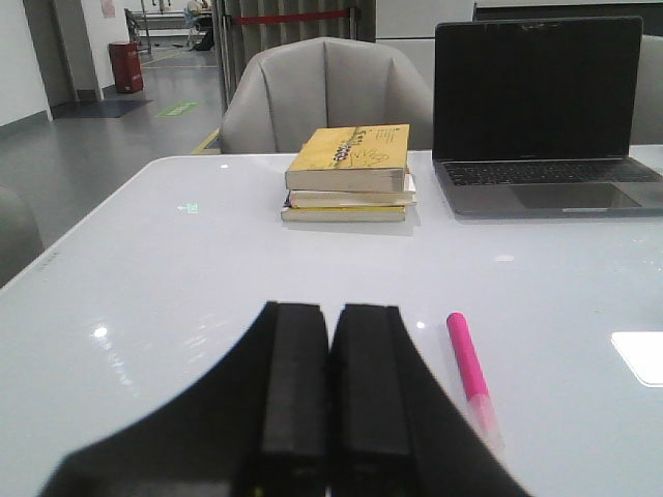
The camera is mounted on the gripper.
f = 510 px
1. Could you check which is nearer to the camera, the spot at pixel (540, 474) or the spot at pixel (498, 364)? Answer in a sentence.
Of the spot at pixel (540, 474) and the spot at pixel (498, 364), the camera is closer to the spot at pixel (540, 474).
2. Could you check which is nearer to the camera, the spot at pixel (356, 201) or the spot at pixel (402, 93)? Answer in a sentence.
Of the spot at pixel (356, 201) and the spot at pixel (402, 93), the camera is closer to the spot at pixel (356, 201).
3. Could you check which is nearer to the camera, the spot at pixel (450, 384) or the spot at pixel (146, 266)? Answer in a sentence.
Of the spot at pixel (450, 384) and the spot at pixel (146, 266), the camera is closer to the spot at pixel (450, 384).
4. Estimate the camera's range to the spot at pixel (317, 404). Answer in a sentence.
From the lens, the spot at pixel (317, 404) is about 8.2 centimeters away.
